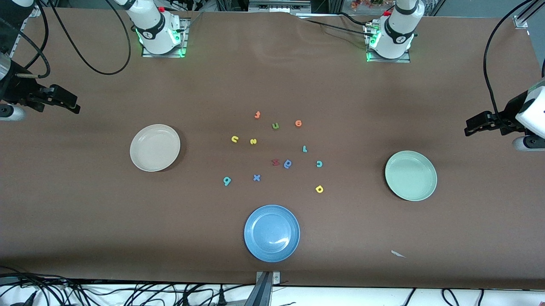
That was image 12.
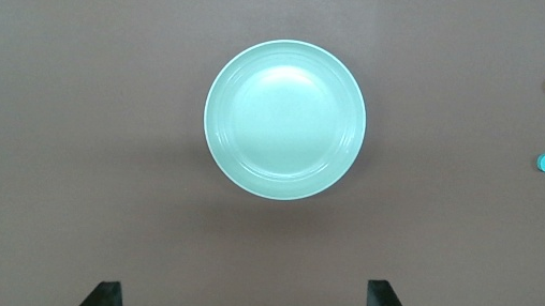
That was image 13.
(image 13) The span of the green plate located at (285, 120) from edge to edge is 198 mm.
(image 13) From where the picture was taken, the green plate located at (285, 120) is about 529 mm away.
